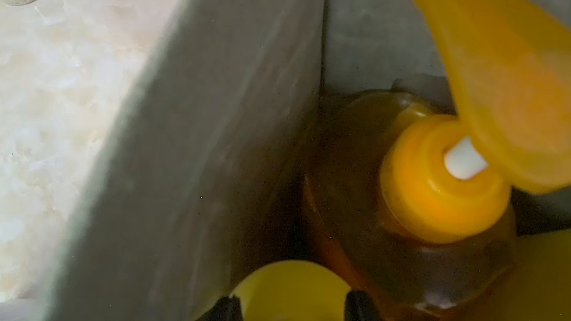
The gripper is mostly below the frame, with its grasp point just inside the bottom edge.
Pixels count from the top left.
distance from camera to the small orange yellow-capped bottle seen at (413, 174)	4.0 inches
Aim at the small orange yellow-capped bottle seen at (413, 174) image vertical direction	Up
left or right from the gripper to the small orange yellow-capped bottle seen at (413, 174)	Right
